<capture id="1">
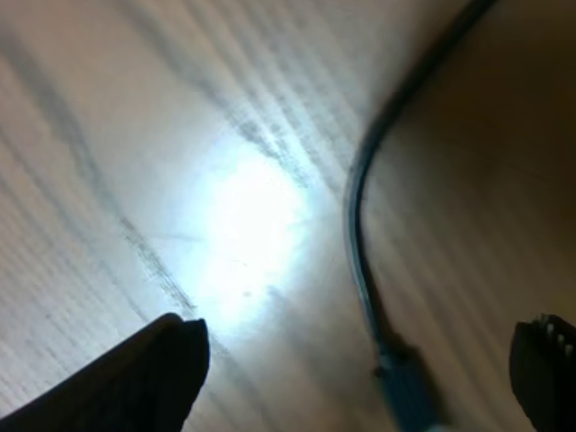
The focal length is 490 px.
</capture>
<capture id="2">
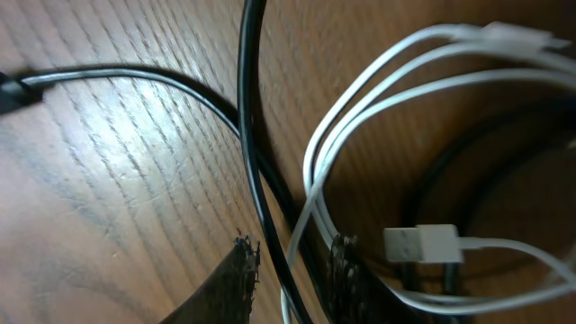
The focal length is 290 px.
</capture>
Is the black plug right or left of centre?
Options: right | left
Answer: left
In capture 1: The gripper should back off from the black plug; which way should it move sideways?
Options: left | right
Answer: left
